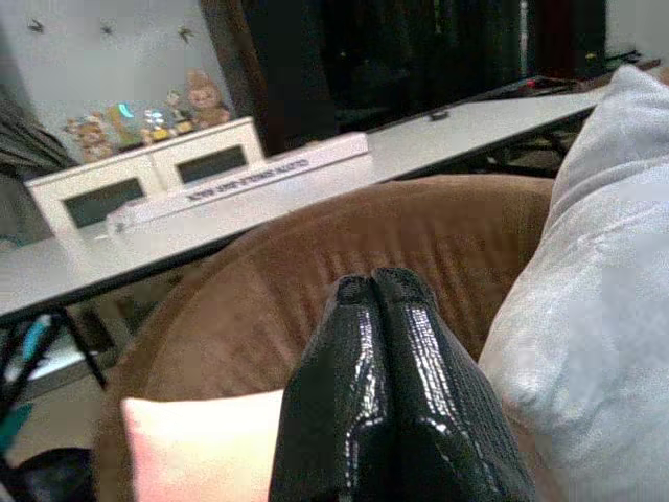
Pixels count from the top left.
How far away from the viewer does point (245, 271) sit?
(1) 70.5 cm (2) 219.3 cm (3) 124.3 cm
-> (1) 70.5 cm
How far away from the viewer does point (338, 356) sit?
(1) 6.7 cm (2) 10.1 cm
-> (1) 6.7 cm
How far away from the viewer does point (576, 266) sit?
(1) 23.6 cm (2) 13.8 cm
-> (1) 23.6 cm
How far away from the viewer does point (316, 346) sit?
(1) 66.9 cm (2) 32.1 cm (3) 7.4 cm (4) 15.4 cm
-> (3) 7.4 cm
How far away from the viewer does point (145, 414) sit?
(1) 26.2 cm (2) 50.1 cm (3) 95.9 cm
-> (2) 50.1 cm
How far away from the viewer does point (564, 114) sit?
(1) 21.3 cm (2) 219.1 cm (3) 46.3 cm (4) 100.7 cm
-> (4) 100.7 cm
